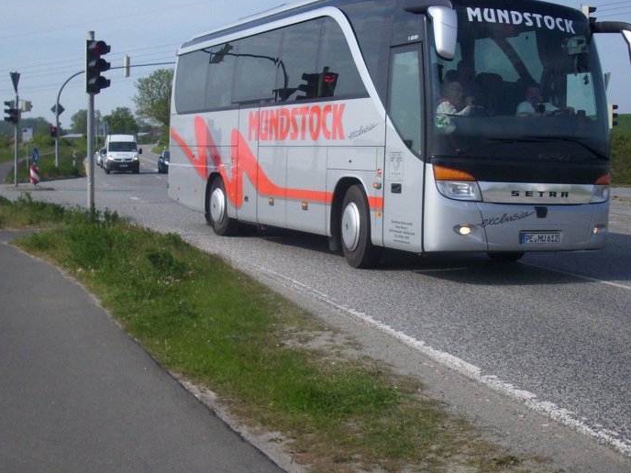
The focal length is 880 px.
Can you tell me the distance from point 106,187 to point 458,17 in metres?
30.9

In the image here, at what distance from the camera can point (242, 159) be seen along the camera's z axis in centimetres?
1608

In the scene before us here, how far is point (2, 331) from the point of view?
8.21 metres

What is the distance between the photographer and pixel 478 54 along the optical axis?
34.6ft

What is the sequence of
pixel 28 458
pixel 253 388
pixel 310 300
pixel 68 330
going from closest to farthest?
pixel 28 458, pixel 253 388, pixel 68 330, pixel 310 300

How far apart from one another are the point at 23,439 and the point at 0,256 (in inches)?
359

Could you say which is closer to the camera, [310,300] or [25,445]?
[25,445]

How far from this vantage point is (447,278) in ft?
38.2

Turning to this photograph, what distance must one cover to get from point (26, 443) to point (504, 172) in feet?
22.5

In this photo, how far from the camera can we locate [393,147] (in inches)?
440

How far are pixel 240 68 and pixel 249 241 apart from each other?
3212 mm

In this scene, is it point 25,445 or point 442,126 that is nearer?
point 25,445

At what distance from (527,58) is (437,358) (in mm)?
5132

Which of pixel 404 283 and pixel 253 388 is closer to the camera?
pixel 253 388

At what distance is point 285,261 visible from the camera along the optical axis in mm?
13501

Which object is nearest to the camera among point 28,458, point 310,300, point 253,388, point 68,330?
point 28,458

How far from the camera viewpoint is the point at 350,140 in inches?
483

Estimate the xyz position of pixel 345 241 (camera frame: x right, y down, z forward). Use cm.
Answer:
(43, 7, 1257)

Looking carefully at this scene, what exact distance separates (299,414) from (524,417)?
140 cm

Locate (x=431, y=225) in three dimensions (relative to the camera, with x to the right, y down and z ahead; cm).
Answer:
(138, -13, 1044)

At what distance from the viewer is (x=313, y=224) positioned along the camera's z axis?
13.5 metres

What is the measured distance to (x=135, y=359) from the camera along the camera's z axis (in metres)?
7.01

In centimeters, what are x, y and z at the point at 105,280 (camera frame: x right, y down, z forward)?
(-246, 51, 1054)
